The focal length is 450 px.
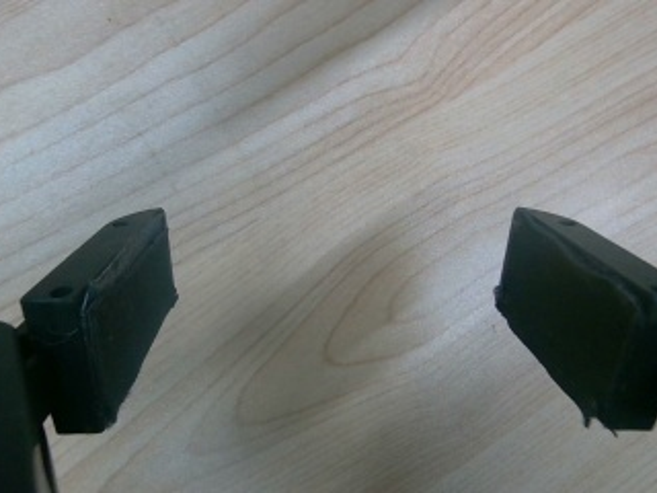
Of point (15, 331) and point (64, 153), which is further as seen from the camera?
point (64, 153)

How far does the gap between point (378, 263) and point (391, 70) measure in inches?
2.28

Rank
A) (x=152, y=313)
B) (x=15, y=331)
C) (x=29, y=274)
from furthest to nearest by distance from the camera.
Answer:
(x=29, y=274), (x=152, y=313), (x=15, y=331)

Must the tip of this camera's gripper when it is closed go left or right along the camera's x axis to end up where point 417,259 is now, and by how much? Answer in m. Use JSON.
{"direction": "right", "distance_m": 0.026}

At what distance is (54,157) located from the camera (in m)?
0.122

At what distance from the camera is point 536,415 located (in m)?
0.133

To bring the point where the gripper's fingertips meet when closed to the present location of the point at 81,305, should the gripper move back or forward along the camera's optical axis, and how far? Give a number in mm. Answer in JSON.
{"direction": "back", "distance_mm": 41}

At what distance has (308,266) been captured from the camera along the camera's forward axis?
12.8cm

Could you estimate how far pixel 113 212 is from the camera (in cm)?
12.3

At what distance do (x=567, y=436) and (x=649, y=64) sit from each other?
11.7 centimetres

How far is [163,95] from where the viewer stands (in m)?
0.126

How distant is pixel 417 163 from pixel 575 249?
0.072m

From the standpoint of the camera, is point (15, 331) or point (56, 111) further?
point (56, 111)

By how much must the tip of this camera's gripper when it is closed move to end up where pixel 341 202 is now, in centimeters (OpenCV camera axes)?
(0.4, -0.8, 2.2)

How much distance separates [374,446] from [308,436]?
1.9cm

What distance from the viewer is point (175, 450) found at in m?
0.121

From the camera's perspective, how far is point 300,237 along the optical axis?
128 mm

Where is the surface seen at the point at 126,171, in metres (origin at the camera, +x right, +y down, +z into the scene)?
(-0.058, -0.021, 0.124)

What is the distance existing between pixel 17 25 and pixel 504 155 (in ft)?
0.482

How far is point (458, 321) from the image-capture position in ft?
0.433

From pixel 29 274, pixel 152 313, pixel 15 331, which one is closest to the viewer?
pixel 15 331

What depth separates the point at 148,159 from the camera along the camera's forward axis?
125 millimetres

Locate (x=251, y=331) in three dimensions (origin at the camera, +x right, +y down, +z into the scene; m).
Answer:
(-0.022, 0.024, 0.125)

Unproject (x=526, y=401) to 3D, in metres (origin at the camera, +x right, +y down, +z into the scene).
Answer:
(0.058, 0.045, 0.133)

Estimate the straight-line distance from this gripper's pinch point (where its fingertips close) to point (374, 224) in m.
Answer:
0.027

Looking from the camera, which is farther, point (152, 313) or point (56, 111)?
point (56, 111)
